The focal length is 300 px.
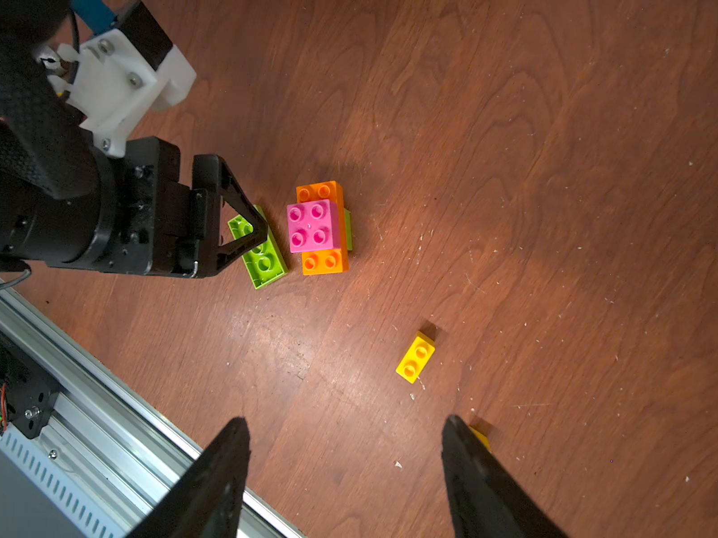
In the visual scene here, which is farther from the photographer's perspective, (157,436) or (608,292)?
(157,436)

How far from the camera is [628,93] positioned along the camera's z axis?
0.701 feet

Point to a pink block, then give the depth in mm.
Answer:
[320, 229], 204 mm

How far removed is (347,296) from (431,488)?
0.525 ft

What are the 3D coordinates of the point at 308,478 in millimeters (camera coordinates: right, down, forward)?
(-46, 176, 275)

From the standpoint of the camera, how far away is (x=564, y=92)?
221 millimetres

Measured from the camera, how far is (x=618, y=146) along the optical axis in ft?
0.707

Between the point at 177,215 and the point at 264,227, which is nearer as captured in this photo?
the point at 177,215

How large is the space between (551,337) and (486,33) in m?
0.218

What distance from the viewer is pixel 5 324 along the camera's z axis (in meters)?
0.347

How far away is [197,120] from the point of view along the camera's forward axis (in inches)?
11.28

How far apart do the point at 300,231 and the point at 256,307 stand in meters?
0.109

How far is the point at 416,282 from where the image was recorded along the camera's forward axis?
246 mm

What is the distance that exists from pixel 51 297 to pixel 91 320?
64mm

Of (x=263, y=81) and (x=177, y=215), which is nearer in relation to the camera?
(x=177, y=215)

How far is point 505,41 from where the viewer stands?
0.227 meters

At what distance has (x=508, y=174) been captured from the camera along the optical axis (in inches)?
9.03

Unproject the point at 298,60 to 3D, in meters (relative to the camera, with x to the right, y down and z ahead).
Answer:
(-0.055, -0.173, 0.263)
